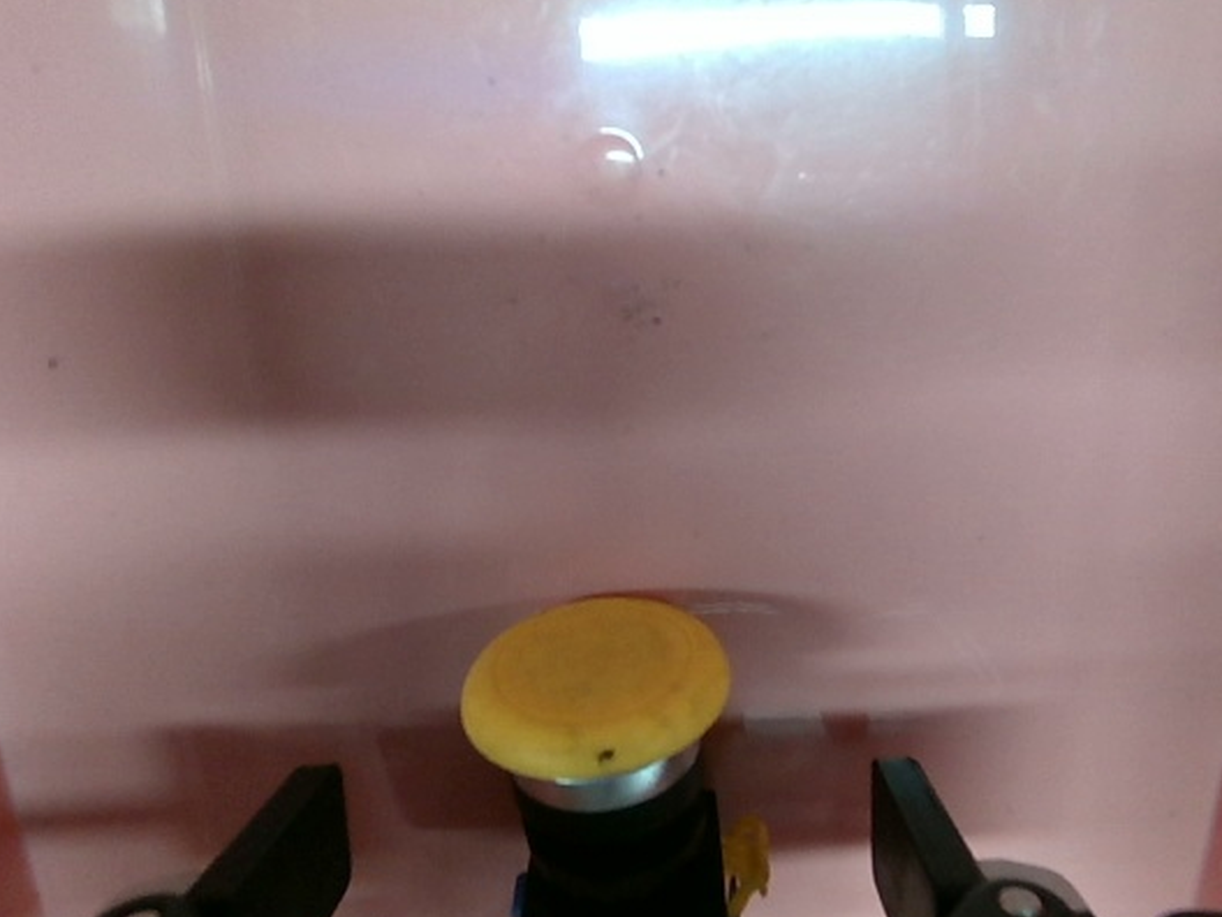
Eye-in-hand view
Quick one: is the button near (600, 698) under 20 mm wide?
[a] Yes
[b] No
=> [b] No
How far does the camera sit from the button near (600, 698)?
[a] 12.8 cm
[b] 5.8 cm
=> [a] 12.8 cm
